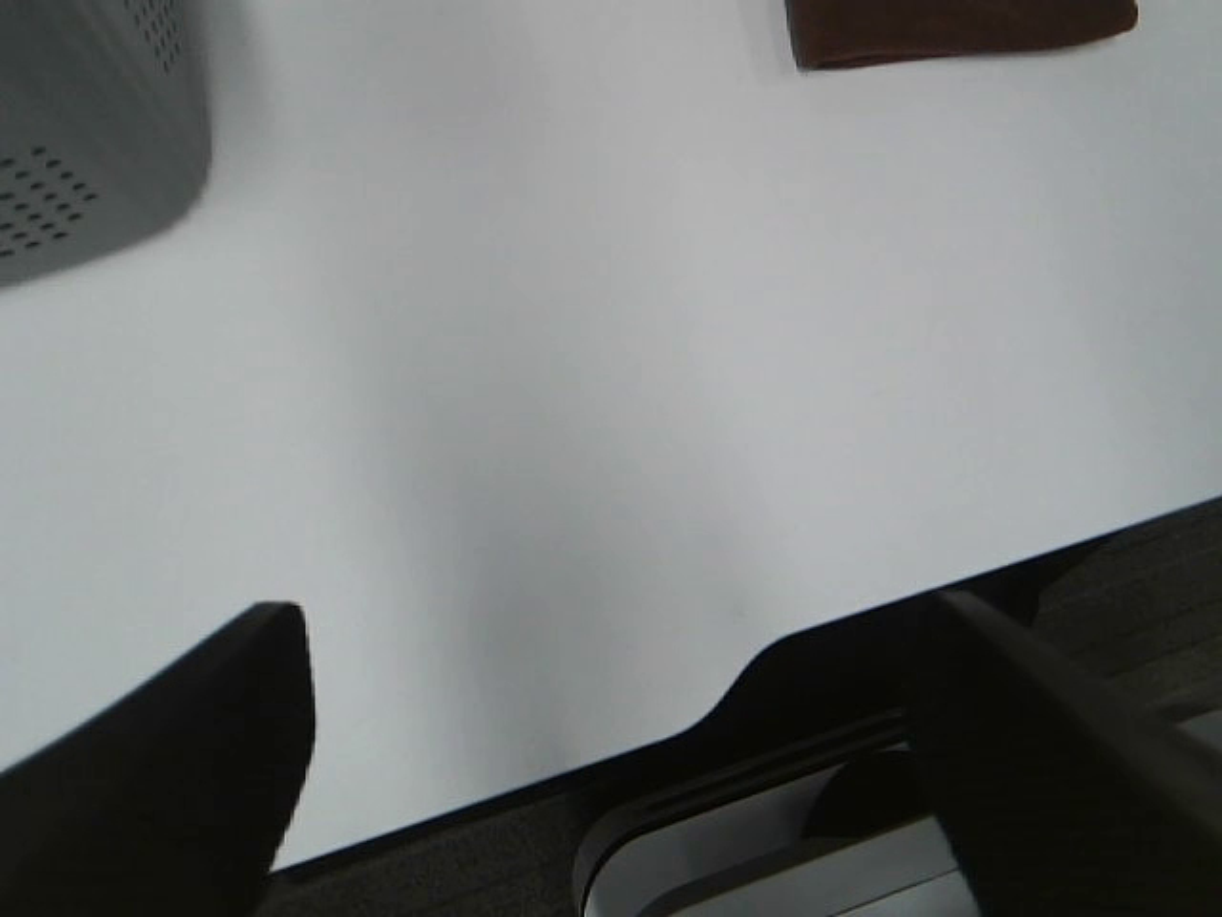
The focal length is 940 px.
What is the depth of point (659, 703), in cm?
40.6
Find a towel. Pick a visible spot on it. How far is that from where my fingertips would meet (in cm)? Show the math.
Where the fingertips would meet: pixel (606, 664), depth ≈ 12.1 cm
Towel: pixel (955, 29), depth ≈ 47.5 cm
Ahead = object depth - fingertip depth = 47.5 - 12.1 = 35.4 cm
Right of the fingertips ≈ 17.4 cm
Down from the fingertips ≈ -22.5 cm
Total distance = √(ahead² + right² + down²) = √(35.4² + 17.4² + (-22.5)²) = 45.4 cm
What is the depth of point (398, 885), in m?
1.201
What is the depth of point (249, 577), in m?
0.398
